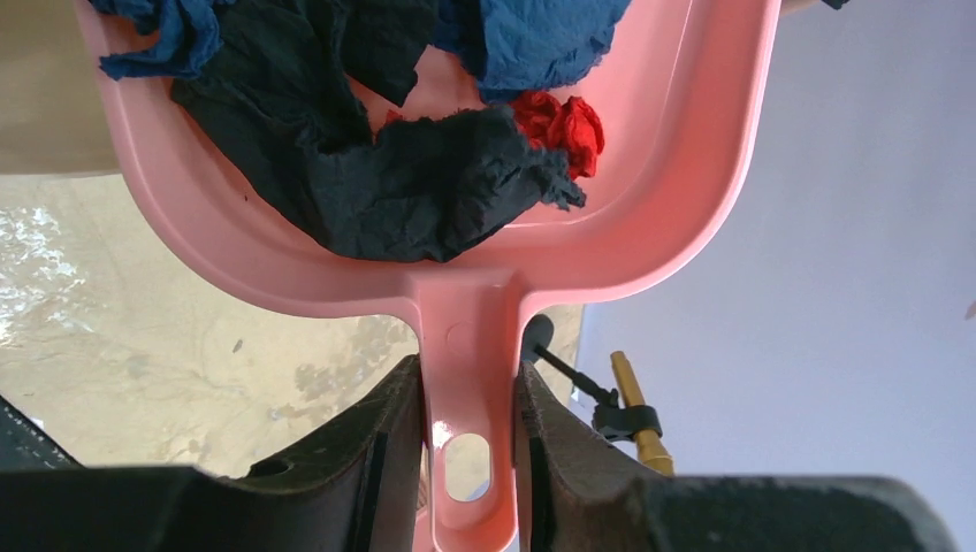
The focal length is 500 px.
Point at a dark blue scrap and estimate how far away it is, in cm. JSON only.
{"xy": [530, 45], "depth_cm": 11.8}
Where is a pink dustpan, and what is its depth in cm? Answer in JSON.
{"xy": [672, 91], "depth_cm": 13.5}
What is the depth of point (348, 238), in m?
0.12
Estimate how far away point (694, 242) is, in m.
0.12
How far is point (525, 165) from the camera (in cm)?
11.8
